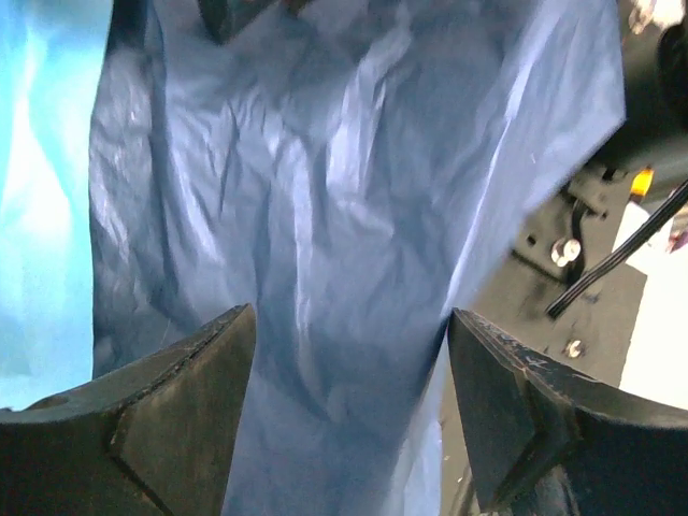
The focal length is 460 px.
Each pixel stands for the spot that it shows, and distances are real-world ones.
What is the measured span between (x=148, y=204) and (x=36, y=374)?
0.071 meters

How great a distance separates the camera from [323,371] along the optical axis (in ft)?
0.585

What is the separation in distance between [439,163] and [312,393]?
4.01 inches

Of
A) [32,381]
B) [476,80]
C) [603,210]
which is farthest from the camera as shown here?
[603,210]

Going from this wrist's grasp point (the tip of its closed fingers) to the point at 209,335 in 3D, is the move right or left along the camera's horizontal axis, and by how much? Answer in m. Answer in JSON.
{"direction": "left", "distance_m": 0.036}

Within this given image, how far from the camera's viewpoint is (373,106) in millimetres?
187

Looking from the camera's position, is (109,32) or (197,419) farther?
(109,32)

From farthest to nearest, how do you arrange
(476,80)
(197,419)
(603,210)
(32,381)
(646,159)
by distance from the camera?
(603,210), (646,159), (476,80), (32,381), (197,419)

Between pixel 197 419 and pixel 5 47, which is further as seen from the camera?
pixel 5 47

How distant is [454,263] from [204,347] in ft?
0.318

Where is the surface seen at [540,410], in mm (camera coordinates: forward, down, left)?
(75, 25, -33)

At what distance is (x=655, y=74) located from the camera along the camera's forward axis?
0.696 feet

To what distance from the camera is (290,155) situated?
186 mm

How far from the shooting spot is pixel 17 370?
0.152m

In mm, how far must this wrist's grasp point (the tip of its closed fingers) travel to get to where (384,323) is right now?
27

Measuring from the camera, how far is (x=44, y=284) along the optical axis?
0.158m

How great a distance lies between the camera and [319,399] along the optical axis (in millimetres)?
180

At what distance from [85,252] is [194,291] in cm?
4.0

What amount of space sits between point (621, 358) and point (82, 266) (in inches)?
10.91

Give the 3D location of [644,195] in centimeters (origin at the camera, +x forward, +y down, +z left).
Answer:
(29.8, -4.2, -19.9)

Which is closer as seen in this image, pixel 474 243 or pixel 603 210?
pixel 474 243

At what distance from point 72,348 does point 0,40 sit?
0.106 metres

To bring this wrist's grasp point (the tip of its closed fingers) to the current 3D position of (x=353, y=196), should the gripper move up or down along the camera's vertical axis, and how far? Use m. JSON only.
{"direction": "up", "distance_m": 0.045}

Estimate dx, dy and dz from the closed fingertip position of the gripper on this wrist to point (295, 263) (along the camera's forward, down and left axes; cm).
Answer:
(3.3, -1.8, 2.2)

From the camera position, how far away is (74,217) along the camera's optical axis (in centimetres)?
16.5

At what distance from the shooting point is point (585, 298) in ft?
0.841

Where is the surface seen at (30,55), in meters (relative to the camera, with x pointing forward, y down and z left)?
(0.166, -0.072, 0.111)
